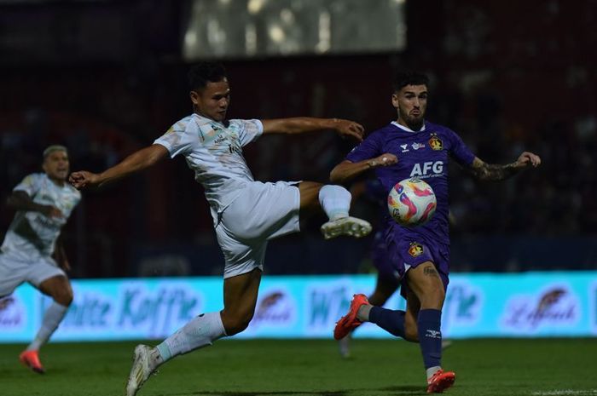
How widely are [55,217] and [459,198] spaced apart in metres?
19.0

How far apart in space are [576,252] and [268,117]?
20.2 metres

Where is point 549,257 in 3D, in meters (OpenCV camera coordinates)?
(3.85, 0.91, 36.97)

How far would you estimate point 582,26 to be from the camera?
52750mm

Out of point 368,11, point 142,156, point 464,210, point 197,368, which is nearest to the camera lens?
point 142,156

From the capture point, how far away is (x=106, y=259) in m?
41.7

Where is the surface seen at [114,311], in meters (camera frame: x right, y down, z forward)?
(-2.89, 1.78, 37.97)

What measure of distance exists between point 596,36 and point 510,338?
18976 millimetres

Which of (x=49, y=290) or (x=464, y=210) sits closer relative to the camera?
(x=49, y=290)

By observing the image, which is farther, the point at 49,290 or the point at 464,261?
the point at 464,261

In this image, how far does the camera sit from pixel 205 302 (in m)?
37.4

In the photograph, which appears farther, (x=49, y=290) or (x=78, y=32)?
(x=78, y=32)

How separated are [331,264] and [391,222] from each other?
802 inches

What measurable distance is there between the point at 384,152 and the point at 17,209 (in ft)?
28.0

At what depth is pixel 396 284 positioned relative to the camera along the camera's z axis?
2487cm

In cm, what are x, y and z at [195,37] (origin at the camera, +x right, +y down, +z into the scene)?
(-233, -365, 5472)

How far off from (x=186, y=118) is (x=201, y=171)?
1.27 feet

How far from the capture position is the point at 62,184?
88.2 ft

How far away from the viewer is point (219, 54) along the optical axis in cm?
5491

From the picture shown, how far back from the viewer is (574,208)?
41.6m

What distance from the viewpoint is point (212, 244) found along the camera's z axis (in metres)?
40.8

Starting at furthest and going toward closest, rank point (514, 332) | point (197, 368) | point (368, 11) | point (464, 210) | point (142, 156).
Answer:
point (368, 11), point (464, 210), point (514, 332), point (197, 368), point (142, 156)

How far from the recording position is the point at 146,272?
41562 mm
